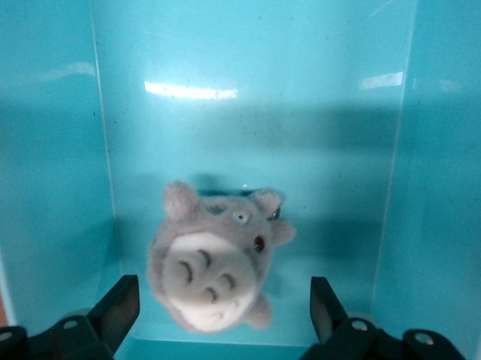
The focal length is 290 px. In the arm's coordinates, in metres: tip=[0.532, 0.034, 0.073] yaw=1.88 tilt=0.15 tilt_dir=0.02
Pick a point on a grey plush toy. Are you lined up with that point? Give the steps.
Grey plush toy: pixel (214, 259)
Spot straight below the gripper: (225, 290)
Offset right in the picture ~ -0.006 m
Offset up in the picture ~ 0.018 m
Picture right, in the arm's axes = (cos(yaw), sin(yaw)) = (cos(1.88), sin(1.88)) = (-0.304, 0.953)
Picture up, in the arm's axes = (-sin(yaw), cos(yaw)) = (-0.953, -0.304)
Move = offset right * picture right + offset up * picture up = -0.006 * (-0.304, 0.953) + 0.018 * (-0.953, -0.304) = (-0.015, -0.011) m
Goal = tip + move = (0.532, 0.034) + (-0.015, -0.011) = (0.517, 0.023) m
Distance to move = sqrt((-0.015)**2 + (-0.011)**2) = 0.019 m
Lined up (within 0.02 m)? 0.019 < 0.02, so yes
